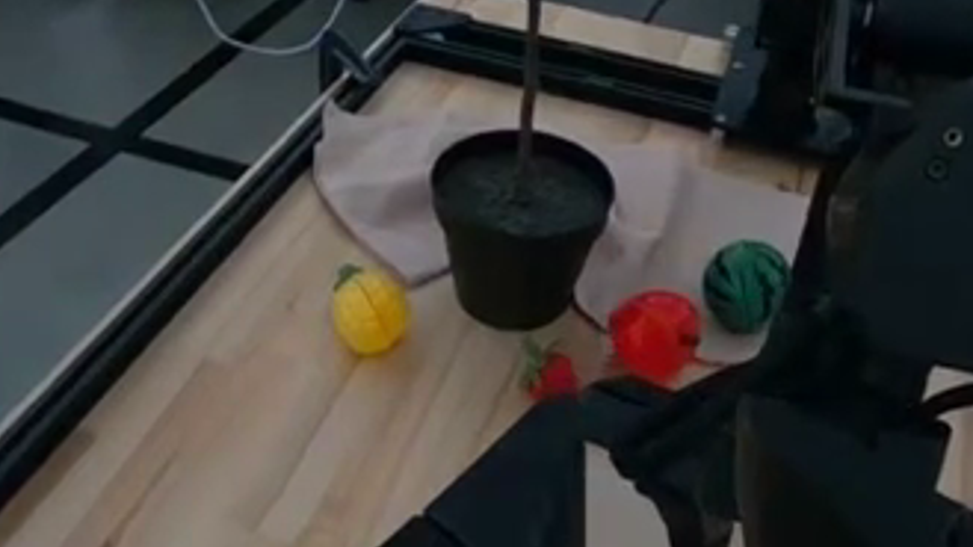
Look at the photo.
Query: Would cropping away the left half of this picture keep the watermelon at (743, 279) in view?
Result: yes
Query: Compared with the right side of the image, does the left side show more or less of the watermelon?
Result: less
